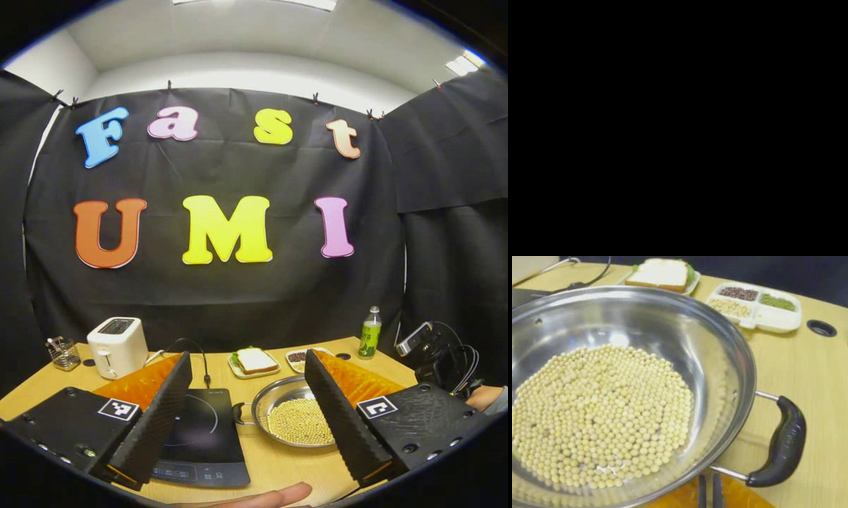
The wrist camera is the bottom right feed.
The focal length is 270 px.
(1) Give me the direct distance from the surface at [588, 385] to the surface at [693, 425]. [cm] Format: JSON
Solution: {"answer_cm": 10.7}
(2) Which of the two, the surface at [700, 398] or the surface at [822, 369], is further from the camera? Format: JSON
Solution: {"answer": "surface at [822, 369]"}
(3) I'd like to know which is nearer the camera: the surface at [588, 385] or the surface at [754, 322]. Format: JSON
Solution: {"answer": "surface at [588, 385]"}
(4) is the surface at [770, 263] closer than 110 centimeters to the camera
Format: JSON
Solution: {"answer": true}
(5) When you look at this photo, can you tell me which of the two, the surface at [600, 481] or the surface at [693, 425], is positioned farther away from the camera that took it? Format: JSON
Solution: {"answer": "surface at [693, 425]"}
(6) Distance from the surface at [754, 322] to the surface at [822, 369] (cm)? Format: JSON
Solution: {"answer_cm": 12.9}
